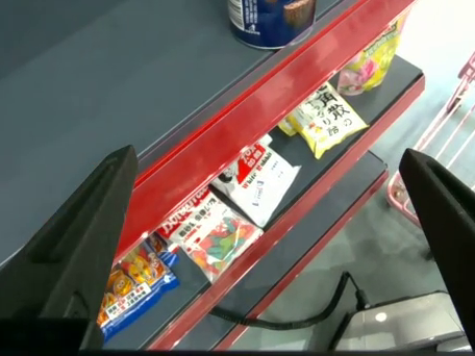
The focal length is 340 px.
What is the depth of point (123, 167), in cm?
11.3
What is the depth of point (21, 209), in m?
0.211
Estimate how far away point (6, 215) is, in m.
0.210
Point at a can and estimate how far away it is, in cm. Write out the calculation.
Position in the image: (270, 5)
Edges: (229, 15), (314, 15)
Size in the image = 314 − 229 = 85 px
True size ≈ 6.0 cm
Depth = focal length × true size ÷ size in the image = 340 × 6.0 ÷ 85 = 24.0 cm
